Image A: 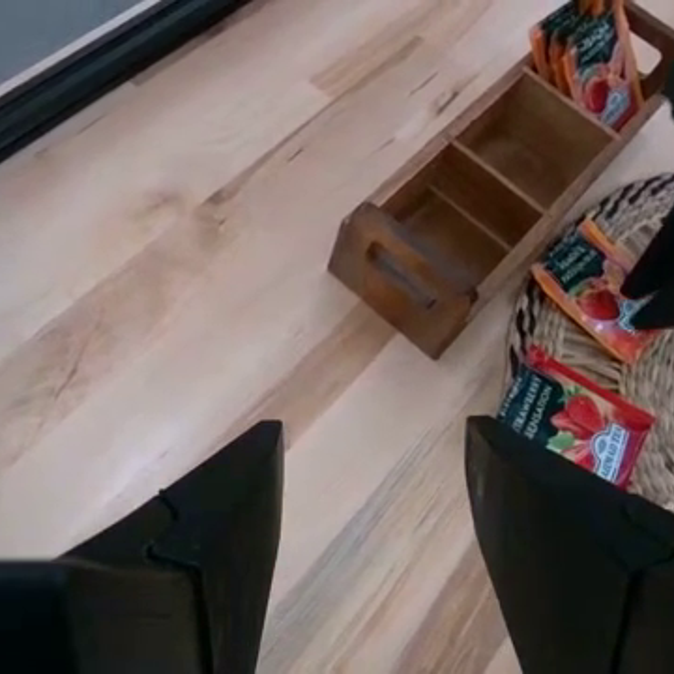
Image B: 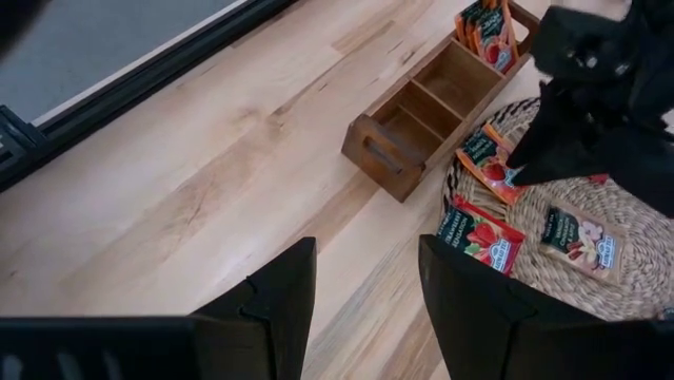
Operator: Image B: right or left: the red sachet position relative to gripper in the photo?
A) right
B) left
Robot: A) right
